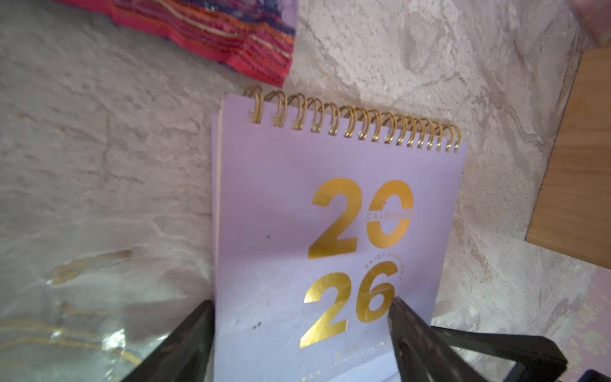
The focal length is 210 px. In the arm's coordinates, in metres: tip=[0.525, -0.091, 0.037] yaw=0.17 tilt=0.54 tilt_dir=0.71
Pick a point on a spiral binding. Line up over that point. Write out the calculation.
Spiral binding: at (429, 130)
Where the gripper would land: (295, 296)
Gap right in the picture ≈ 0.098 m
Gap up in the picture ≈ 0.074 m
Picture right, in the arm's axes = (cos(yaw), sin(yaw)) = (cos(0.17), sin(0.17)) = (0.986, 0.169)
Picture up, in the arm's axes = (-sin(yaw), cos(yaw)) = (-0.169, 0.986)
Move = gap right × picture right + gap up × picture up = 0.098 × (0.986, 0.169) + 0.074 × (-0.169, 0.986) = (0.084, 0.090) m
Goal = tip + move = (0.525, -0.091) + (0.084, 0.090) = (0.609, -0.001) m
Length of the move = √(0.084² + 0.090²) = 0.123 m
Lined up before moving (within 0.02 m)? 0.123 ≥ 0.02, so no
